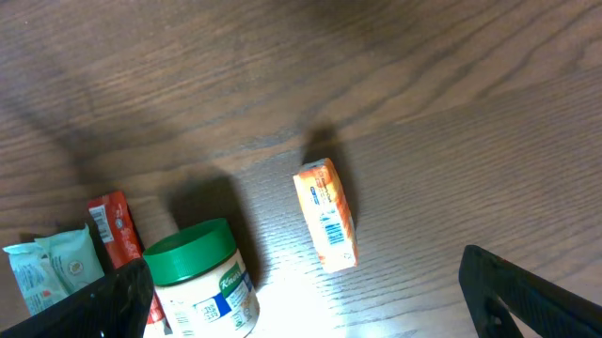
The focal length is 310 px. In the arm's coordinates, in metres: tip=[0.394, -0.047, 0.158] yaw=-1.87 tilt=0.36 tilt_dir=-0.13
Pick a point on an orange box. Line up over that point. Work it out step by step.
Orange box: at (321, 193)
Where the gripper would land: (309, 206)
Error right in the image ≈ 0.008 m
Error up in the image ≈ 0.009 m
Image right, in the arm's axes = (cos(yaw), sin(yaw)) = (cos(-1.87), sin(-1.87)) = (-0.295, -0.956)
Image up, in the arm's axes = (-sin(yaw), cos(yaw)) = (0.956, -0.295)
Move = error right · image right + error up · image up = 0.008 · (-0.295, -0.956) + 0.009 · (0.956, -0.295) = (0.006, -0.010) m
Goal = tip + move = (0.394, -0.047) + (0.006, -0.010) = (0.400, -0.057) m
Distance to move = √(0.006² + (-0.010)²) = 0.012 m
Lined up before the move (within 0.02 m)? 0.012 < 0.02, so yes
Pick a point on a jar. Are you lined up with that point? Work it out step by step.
Jar: at (203, 286)
Where the gripper would land: (309, 206)
Error right in the image ≈ -0.072 m
Error up in the image ≈ -0.056 m
Image right, in the arm's axes = (cos(yaw), sin(yaw)) = (cos(-1.87), sin(-1.87)) = (-0.295, -0.956)
Image up, in the arm's axes = (-sin(yaw), cos(yaw)) = (0.956, -0.295)
Move = error right · image right + error up · image up = -0.072 · (-0.295, -0.956) + (-0.056) · (0.956, -0.295) = (-0.032, 0.085) m
Goal = tip + move = (0.394, -0.047) + (-0.032, 0.085) = (0.362, 0.038) m
Distance to move = √((-0.032)² + 0.085²) = 0.091 m
Lined up (within 0.02 m)? 0.091 ≥ 0.02, so no
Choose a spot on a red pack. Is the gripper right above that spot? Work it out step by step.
Red pack: at (107, 207)
Where the gripper would land: (309, 206)
Error right in the image ≈ -0.179 m
Error up in the image ≈ -0.014 m
Image right, in the arm's axes = (cos(yaw), sin(yaw)) = (cos(-1.87), sin(-1.87)) = (-0.295, -0.956)
Image up, in the arm's axes = (-sin(yaw), cos(yaw)) = (0.956, -0.295)
Move = error right · image right + error up · image up = -0.179 · (-0.295, -0.956) + (-0.014) · (0.956, -0.295) = (0.039, 0.175) m
Goal = tip + move = (0.394, -0.047) + (0.039, 0.175) = (0.433, 0.128) m
Distance to move = √(0.039² + 0.175²) = 0.179 m
Lined up (within 0.02 m)? 0.179 ≥ 0.02, so no
